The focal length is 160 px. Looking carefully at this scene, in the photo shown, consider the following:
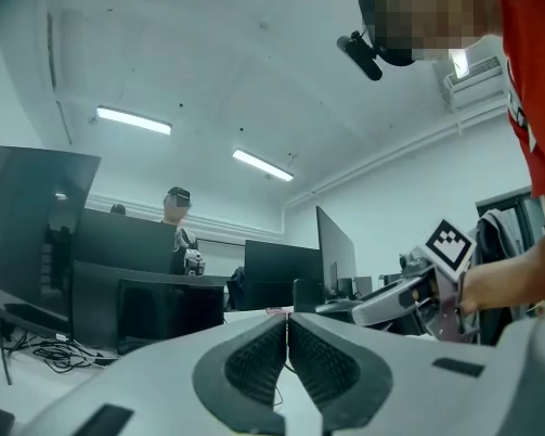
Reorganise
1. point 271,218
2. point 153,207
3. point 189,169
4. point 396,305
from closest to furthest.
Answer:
point 396,305 < point 153,207 < point 189,169 < point 271,218

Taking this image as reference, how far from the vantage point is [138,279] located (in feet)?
1.243

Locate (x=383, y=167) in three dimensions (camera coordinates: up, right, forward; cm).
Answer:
(95.2, 199.5, 256.9)

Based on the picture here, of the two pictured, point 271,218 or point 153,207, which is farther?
point 271,218

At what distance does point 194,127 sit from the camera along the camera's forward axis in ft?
8.906

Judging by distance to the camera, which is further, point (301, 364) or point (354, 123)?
point (354, 123)

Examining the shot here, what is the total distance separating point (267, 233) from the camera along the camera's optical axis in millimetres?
4161

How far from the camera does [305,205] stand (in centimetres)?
399.9

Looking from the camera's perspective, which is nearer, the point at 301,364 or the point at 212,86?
the point at 301,364

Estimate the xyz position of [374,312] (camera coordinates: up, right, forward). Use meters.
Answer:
(-0.112, 0.121, 0.155)

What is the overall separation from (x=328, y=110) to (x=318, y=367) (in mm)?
3018

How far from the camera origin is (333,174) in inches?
137.08

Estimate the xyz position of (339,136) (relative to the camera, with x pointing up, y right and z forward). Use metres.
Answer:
(1.510, 1.200, 2.690)

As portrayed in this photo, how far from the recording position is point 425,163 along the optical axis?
195.5 cm

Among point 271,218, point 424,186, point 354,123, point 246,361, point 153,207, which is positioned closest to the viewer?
point 246,361

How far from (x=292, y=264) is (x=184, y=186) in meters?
3.439

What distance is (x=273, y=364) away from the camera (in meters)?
0.075

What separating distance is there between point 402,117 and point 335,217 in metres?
2.235

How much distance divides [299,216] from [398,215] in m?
2.279

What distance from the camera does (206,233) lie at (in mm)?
3490

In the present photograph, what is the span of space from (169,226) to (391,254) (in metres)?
2.810

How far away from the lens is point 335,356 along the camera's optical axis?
54 mm

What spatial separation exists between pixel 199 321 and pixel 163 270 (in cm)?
30.4
